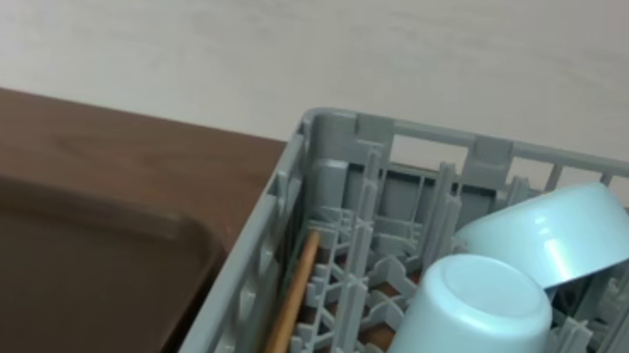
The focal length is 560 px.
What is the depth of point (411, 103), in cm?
57.8
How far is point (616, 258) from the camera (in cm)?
29.2
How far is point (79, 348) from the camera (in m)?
0.318
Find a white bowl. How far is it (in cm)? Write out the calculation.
Location: (563, 236)
Endpoints: (537, 196), (567, 280)
Size in pixels = √((567 − 537)² + (280 − 196)²) = 89 px
Physical size ≈ 5.0 cm
Distance = focal length × physical size / size in pixels = 560 × 5.0 / 89 = 31.5 cm
